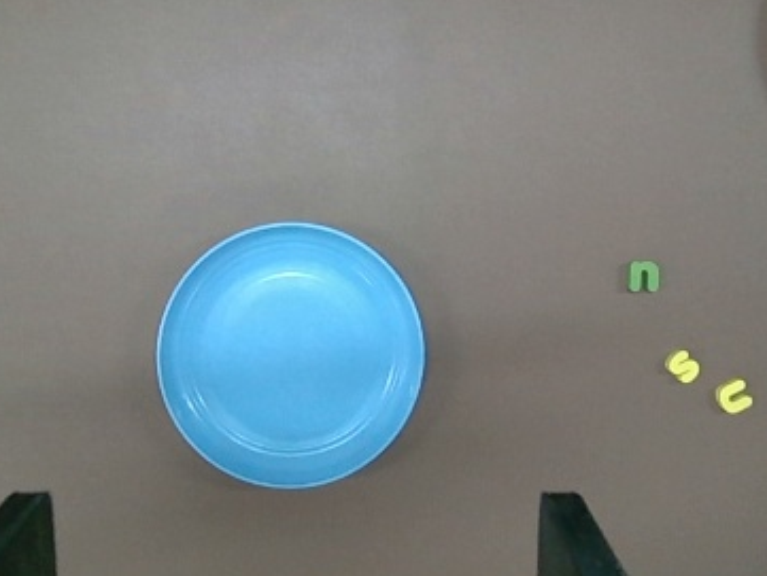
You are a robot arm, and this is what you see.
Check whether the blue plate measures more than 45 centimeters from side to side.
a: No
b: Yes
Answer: a
